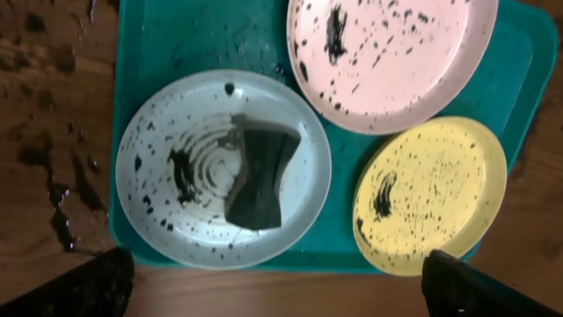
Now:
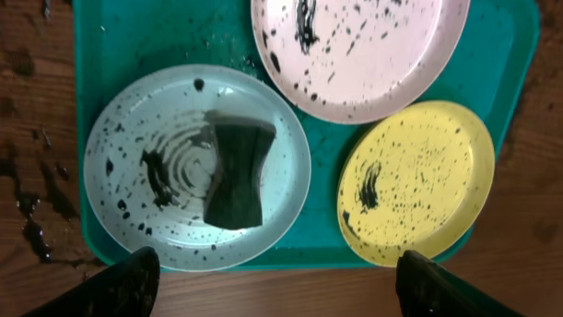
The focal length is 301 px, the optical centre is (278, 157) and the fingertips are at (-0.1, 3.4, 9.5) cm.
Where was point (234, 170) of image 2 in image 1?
[260, 173]
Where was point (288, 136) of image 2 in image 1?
[311, 143]
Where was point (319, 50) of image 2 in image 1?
[346, 61]
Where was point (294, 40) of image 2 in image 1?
[323, 51]
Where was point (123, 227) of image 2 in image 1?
[146, 221]
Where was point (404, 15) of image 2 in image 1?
[430, 32]
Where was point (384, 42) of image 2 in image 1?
[409, 57]
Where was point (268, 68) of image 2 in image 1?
[298, 77]
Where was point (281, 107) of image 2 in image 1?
[306, 114]
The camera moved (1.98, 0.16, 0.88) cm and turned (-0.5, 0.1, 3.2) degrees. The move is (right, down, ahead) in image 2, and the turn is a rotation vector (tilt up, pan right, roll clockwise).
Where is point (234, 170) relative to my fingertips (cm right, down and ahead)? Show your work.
Match in image 1: (260, 173)
Lens distortion: small
Without the rotation = (260, 173) rotated by (0.5, -0.1, -3.2) degrees = (260, 171)
Shift in x = 260 - 234 = 26 px
Pixels from centre = 260 - 278 = -18 px
Depth = (focal length * move right - pixels from centre * move ahead) / shift = (301 * 1.98 - (-18) * 0.88) / 26 = (595.98 - (-15.84)) / 26 = 611.82 / 26 = 23.5 cm
Right of the camera = (x - centre x) * depth / focal length = (234 - 278) * 23.5 / 301 = -3.4 cm
Down from the camera = (y - centre y) * depth / focal length = (170 - 157) * 23.5 / 301 = 1.0 cm
Offset = (right, down, depth) - fingertips = (-3.4, 1.0, 23.5) - (-0.1, 3.4, 9.5) = (-3.3, -2.4, 14.0) cm
Is that point where the fingertips would close? no
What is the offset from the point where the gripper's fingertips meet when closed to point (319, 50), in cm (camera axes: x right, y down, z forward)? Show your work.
Match in image 1: (346, 61)
Lens distortion: small
Without the rotation = (346, 61) rotated by (0.5, -0.1, -3.2) degrees = (340, 54)
Shift in x = 340 - 319 = 21 px
Pixels from centre = 340 - 278 = 62 px
Depth = (focal length * move right - pixels from centre * move ahead) / shift = (301 * 1.98 - 62 * 0.88) / 21 = (595.98 - 54.56) / 21 = 541.42 / 21 = 25.8 cm
Right of the camera = (x - centre x) * depth / focal length = (319 - 278) * 25.8 / 301 = 3.5 cm
Down from the camera = (y - centre y) * depth / focal length = (50 - 157) * 25.8 / 301 = -9.2 cm
Offset = (right, down, depth) - fingertips = (3.5, -9.2, 25.8) - (-0.1, 3.4, 9.5) = (3.6, -12.6, 16.3) cm
Is that point where the fingertips would close? no
